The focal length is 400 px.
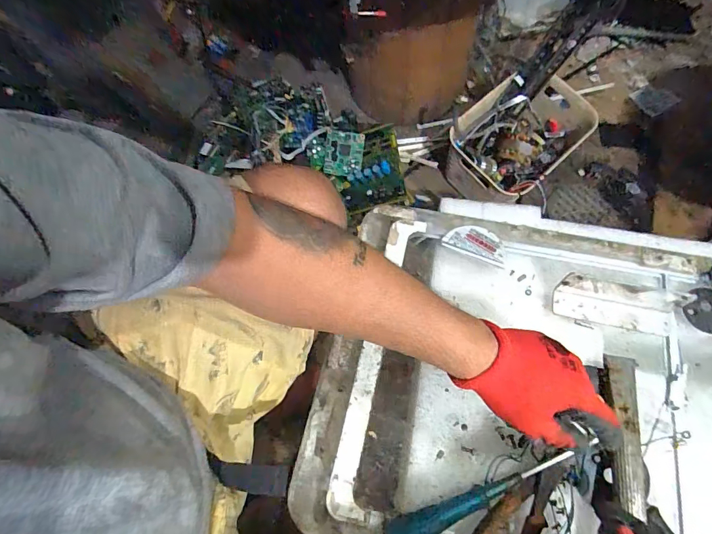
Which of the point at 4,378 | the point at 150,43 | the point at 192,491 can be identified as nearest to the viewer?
the point at 4,378

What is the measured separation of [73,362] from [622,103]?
1222 mm

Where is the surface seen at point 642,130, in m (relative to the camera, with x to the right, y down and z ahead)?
(0.719, -0.342, 0.969)

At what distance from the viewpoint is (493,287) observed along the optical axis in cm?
49.0

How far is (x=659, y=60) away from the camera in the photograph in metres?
1.085

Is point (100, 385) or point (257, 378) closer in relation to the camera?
point (100, 385)

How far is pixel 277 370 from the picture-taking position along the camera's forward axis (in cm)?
41.7

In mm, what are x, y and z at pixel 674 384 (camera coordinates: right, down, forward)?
(352, 130, 418)

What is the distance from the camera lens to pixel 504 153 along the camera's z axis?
2.642 feet

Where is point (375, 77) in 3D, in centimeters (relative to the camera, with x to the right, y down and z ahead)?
(4.7, -43.1, 91.6)

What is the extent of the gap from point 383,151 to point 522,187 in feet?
1.039

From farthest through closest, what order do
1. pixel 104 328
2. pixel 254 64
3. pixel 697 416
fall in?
pixel 254 64, pixel 697 416, pixel 104 328

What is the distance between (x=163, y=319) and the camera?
1.179 ft

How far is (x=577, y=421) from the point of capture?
325mm

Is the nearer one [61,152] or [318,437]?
[61,152]

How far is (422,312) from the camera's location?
1.038 ft

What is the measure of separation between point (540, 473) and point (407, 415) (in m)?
0.142

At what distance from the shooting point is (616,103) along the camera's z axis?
0.990 metres

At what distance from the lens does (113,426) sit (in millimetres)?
283

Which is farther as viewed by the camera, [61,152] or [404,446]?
[404,446]

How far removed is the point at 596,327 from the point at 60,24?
1.244m

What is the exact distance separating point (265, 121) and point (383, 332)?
741 millimetres

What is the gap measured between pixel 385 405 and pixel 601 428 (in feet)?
0.690
